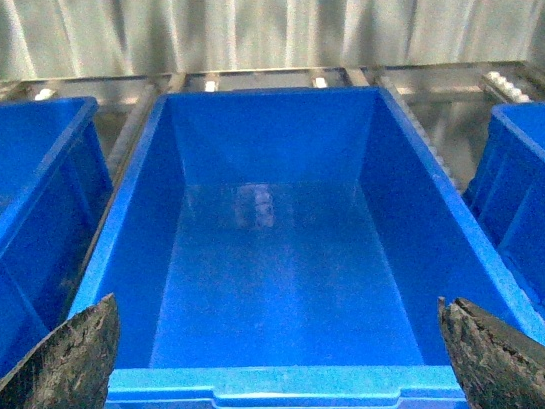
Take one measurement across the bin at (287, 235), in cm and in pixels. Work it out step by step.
True span ≈ 34.3 cm
Edges: (84, 278), (504, 267)
Span in pixels = sqrt((504 - 84)^2 + (278 - 267)^2) = 420 px
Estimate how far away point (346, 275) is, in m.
0.552
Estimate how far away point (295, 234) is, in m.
0.625
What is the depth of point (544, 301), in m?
0.448
